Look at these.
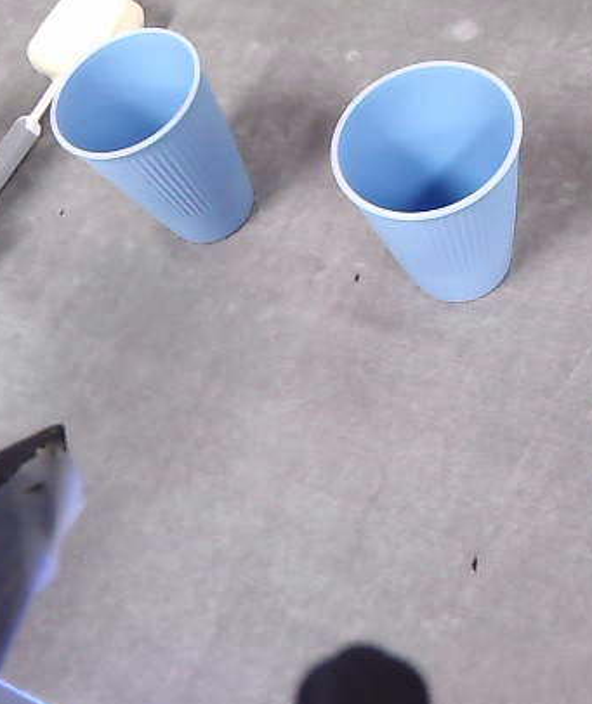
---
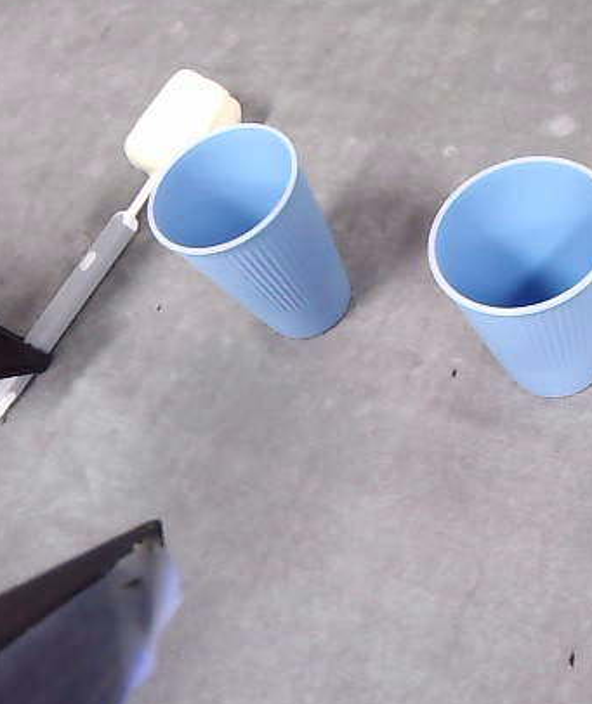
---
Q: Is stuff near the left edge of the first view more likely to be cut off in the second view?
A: no
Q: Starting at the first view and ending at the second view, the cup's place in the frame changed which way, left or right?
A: right
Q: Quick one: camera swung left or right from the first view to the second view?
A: left
